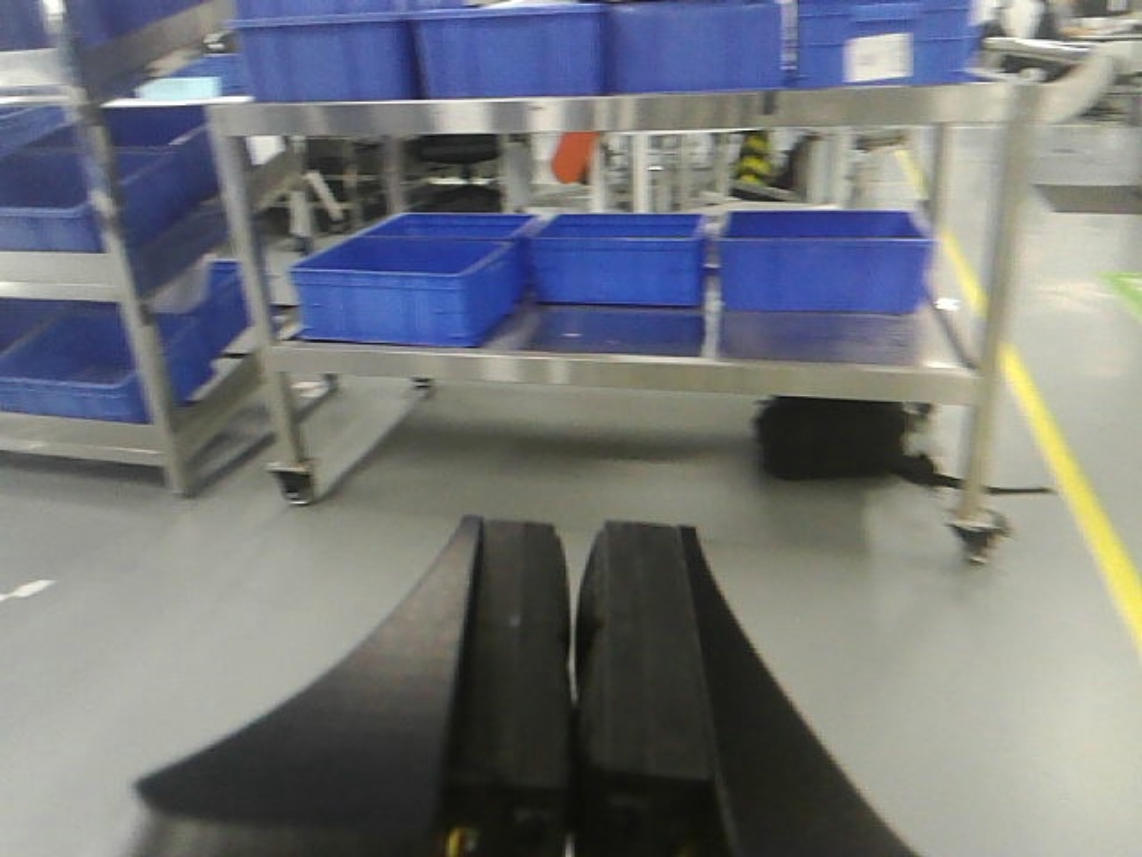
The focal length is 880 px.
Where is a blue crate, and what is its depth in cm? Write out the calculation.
Pixel: (787, 259)
Edges: (721, 262), (928, 262)
Apparent span = 928 - 721 = 207 px
True span: about 42.5 cm
Distance from the camera = focal length * true span / apparent span = 880 * 42.5 / 207 = 180.7 cm
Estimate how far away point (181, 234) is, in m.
2.079
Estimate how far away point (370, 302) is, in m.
1.867
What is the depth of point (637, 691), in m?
0.083
